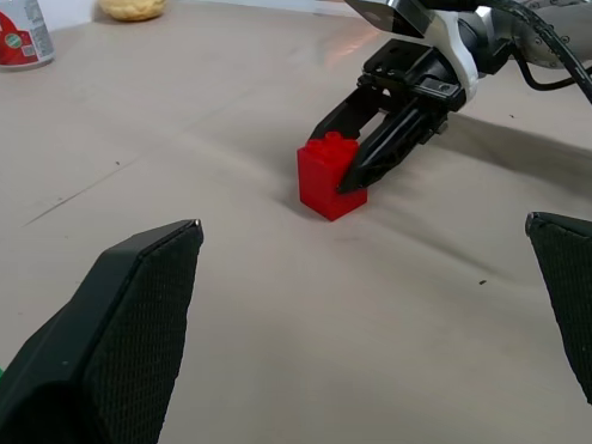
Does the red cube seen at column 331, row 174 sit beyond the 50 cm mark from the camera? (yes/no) No
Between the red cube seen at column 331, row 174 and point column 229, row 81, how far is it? 29 cm
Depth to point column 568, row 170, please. 32 cm
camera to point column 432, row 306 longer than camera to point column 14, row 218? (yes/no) No
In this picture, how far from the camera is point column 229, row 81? 51 cm
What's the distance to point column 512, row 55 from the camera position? 30 cm
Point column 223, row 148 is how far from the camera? 39 cm
